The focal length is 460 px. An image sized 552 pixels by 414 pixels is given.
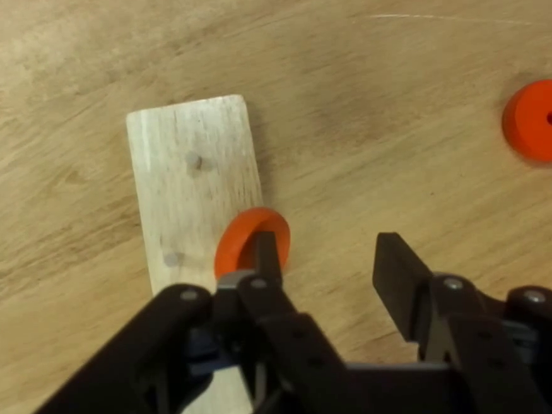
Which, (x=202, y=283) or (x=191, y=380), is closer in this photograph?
(x=191, y=380)

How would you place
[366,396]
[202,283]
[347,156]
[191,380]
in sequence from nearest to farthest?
[366,396] → [191,380] → [202,283] → [347,156]

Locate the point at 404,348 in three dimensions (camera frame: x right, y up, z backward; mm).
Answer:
(58, -65, -216)

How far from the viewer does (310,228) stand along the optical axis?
0.216 meters

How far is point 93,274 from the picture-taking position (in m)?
0.205

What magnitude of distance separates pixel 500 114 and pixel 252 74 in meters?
0.120

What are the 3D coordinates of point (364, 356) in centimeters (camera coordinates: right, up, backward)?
(4.0, -6.8, -21.4)

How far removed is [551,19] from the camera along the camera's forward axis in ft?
0.771

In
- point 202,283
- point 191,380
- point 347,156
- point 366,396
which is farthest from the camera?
point 347,156

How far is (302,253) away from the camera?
215 millimetres

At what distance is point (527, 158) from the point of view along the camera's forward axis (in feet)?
0.748

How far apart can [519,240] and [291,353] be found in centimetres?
17.4

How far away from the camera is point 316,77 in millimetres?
222

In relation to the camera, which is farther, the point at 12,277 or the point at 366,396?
the point at 12,277

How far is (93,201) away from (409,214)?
14.7cm

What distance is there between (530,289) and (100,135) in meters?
0.179

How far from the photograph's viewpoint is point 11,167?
0.674 ft

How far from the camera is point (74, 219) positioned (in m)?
0.206

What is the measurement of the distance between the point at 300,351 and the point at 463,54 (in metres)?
0.192

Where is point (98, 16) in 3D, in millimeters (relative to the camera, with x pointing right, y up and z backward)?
(-85, 91, -215)

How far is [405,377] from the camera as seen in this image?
9.5 centimetres

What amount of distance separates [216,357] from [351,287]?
0.361 ft

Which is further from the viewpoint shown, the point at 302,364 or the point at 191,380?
the point at 191,380
